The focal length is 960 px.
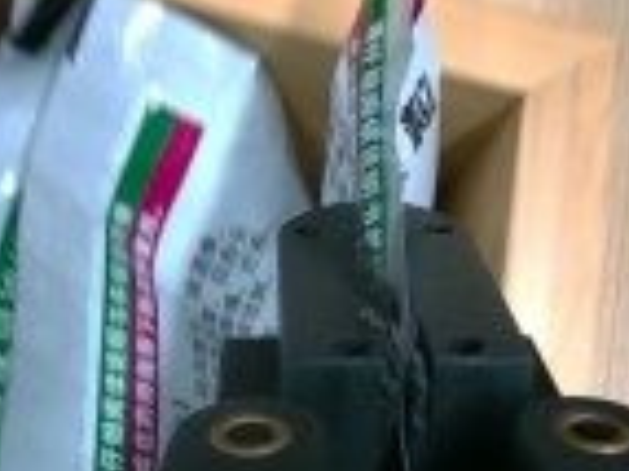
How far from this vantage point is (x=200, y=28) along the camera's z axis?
0.115 metres

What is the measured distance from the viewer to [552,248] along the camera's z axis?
0.112 meters

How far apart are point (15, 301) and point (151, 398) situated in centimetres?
1.8

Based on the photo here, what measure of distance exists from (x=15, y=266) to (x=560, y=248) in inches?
2.44

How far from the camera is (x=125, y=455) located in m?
0.098

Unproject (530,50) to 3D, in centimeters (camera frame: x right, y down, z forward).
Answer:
(2.6, -2.2, 11.9)

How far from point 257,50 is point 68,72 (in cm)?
2.3

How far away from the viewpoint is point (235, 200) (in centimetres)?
11.9

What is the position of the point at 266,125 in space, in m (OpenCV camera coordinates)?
(-0.006, -0.013, 0.120)

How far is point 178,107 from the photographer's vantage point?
0.114 metres

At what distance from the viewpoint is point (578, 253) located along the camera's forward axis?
0.369 ft

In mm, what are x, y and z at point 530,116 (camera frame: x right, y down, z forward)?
(26, -14, 117)

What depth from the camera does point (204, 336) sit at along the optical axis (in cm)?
11.2

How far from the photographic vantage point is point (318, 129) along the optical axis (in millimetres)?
114

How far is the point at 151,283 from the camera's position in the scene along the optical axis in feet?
0.363
